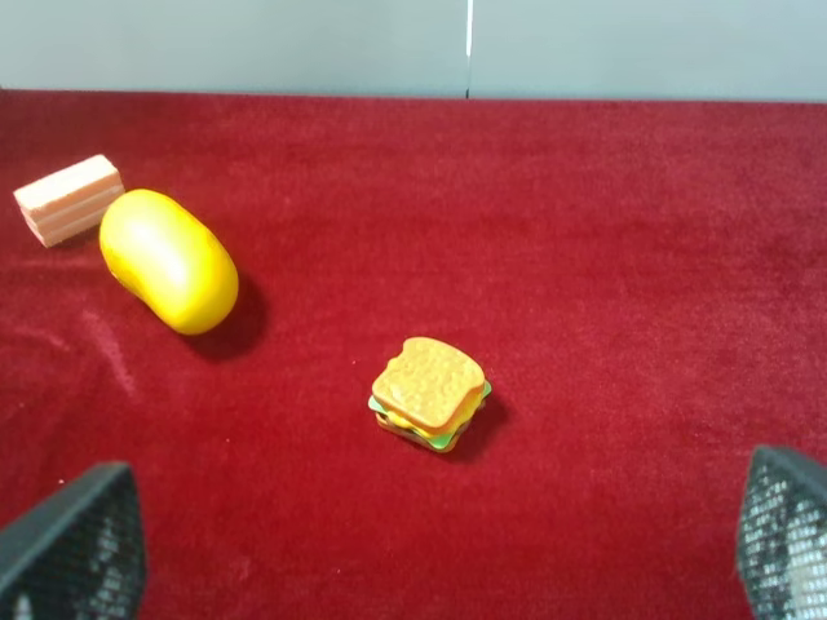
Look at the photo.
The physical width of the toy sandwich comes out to 0.057 m.
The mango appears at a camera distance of 0.463 m.
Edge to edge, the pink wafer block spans 0.042 m.
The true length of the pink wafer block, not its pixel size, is 0.068 m.
